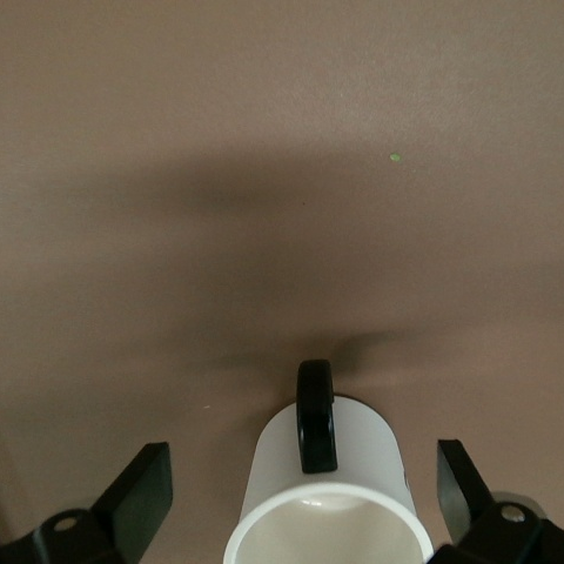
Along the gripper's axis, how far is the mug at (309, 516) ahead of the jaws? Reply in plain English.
Projected onto the approach axis, the distance from the fingertips to the mug at (309, 516) comes to 109 mm.
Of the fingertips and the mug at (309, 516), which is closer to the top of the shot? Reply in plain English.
The fingertips are nearer the top of the shot than the mug at (309, 516).
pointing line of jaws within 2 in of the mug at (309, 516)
no
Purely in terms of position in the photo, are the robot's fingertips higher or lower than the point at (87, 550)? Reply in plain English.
In the photo, the robot's fingertips appear higher than the point at (87, 550).
